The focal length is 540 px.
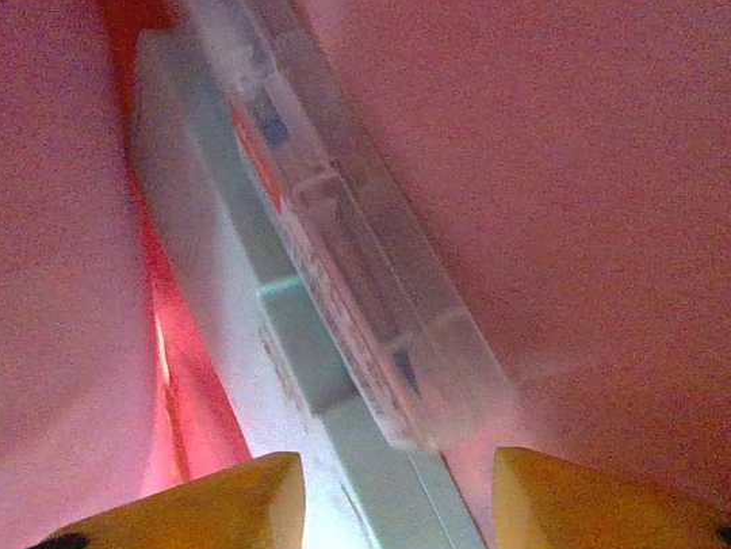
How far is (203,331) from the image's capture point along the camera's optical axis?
0.175m

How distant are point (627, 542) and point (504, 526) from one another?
28mm

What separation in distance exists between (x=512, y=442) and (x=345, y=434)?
3.9cm

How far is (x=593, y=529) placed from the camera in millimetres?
63

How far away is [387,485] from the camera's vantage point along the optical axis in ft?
0.395

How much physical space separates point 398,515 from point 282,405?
1.57 inches

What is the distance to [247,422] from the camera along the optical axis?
0.167 metres

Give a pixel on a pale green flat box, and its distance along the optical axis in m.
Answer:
(305, 347), 0.127 m

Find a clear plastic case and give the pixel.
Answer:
(344, 252)

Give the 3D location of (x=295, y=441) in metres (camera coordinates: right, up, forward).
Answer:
(-0.018, -0.043, 0.137)

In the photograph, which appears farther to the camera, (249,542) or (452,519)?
(452,519)

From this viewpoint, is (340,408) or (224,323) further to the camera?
(224,323)

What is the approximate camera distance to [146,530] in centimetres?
6.8

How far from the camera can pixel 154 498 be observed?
75 millimetres

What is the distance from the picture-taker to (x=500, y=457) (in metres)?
0.086

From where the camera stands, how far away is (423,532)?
120 millimetres

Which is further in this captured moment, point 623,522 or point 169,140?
point 169,140

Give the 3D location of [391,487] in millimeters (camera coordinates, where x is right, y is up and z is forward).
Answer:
(6, -48, 121)

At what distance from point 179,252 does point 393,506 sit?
0.102 m
